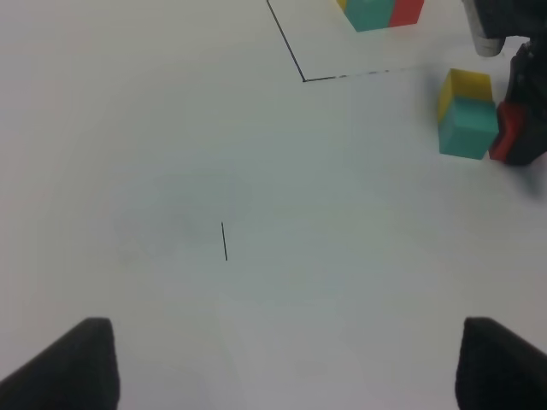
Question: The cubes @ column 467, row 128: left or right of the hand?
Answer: For the cubes @ column 467, row 128, it's right.

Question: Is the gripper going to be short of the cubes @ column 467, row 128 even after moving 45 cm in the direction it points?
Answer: No

